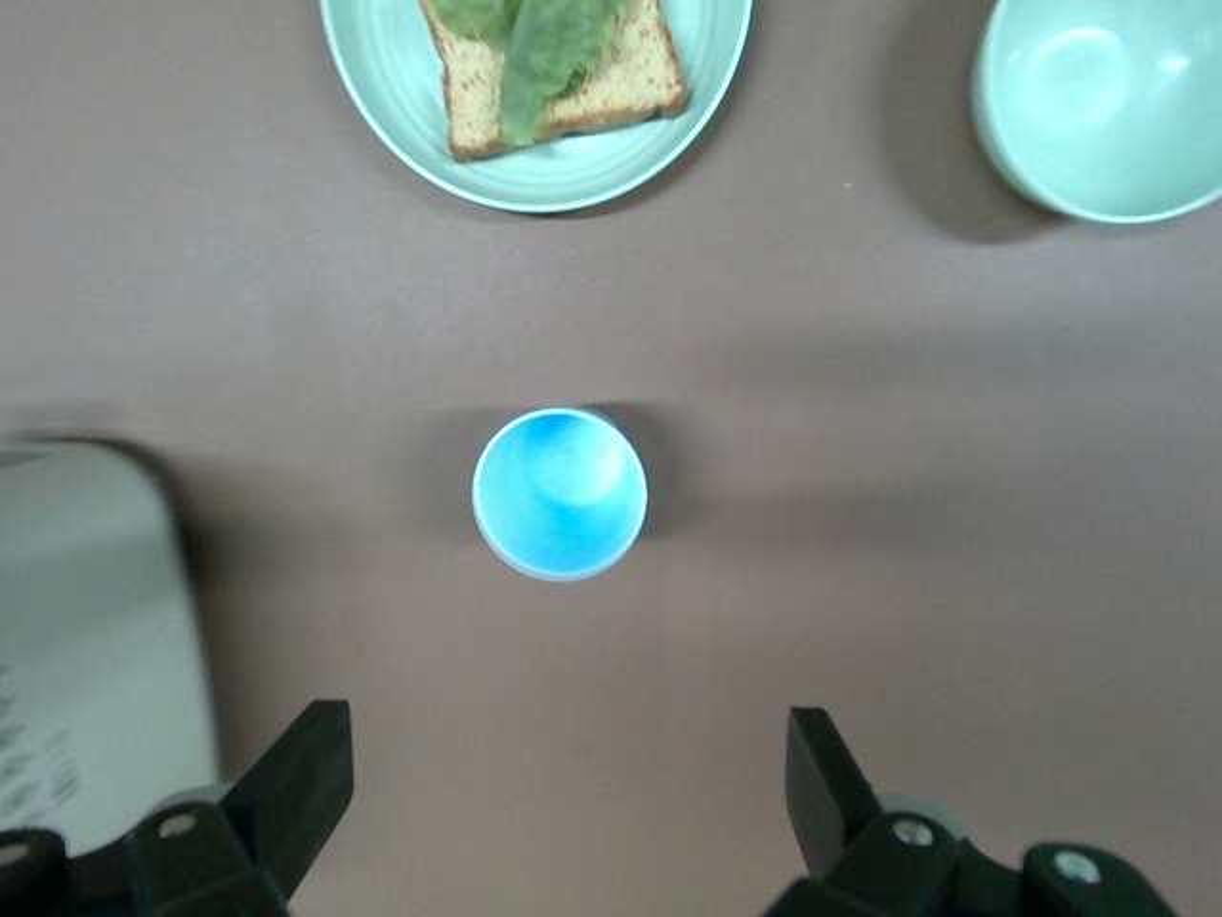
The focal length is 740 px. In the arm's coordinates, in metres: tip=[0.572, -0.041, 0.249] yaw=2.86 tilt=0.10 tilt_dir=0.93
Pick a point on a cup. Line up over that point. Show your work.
Cup: pixel (558, 488)
Where the gripper would land: (612, 506)
Error right in the picture ≈ -0.030 m
Error up in the picture ≈ 0.007 m
Picture right, in the arm's axes = (cos(yaw), sin(yaw)) = (cos(2.86), sin(2.86)) = (-0.961, 0.278)
Picture up, in the arm's axes = (-sin(yaw), cos(yaw)) = (-0.278, -0.961)
Move = error right × picture right + error up × picture up = -0.030 × (-0.961, 0.278) + 0.007 × (-0.278, -0.961) = (0.027, -0.015) m
Goal = tip + move = (0.572, -0.041) + (0.027, -0.015) = (0.599, -0.056) m
Length of the move = √(0.027² + (-0.015)²) = 0.031 m
Lined up before the move (within 0.02 m)? 0.031 ≥ 0.02, so no
